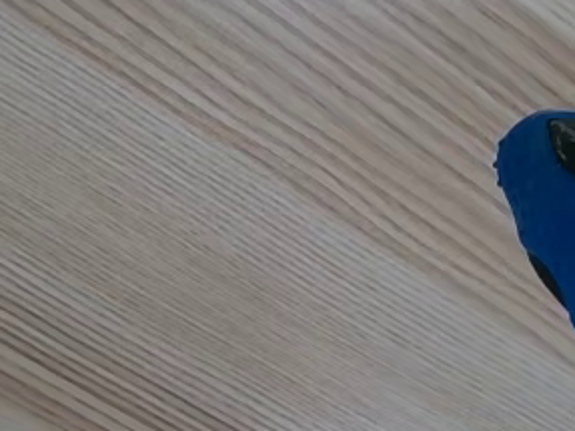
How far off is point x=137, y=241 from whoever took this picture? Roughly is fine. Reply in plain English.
Roughly 0.21 m.
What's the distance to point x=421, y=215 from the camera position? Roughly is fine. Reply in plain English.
Around 0.23 m.
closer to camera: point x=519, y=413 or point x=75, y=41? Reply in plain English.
The nearer one is point x=75, y=41.
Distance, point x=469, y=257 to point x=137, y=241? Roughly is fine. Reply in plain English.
They're about 0.10 m apart.
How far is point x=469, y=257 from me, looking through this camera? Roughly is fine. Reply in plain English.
Point x=469, y=257 sits about 0.24 m away.
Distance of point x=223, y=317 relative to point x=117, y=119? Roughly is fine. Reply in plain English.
I get 0.06 m.
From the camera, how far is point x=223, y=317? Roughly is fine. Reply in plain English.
Approximately 0.22 m.
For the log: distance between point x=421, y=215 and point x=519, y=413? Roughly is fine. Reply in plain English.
Just about 0.07 m.
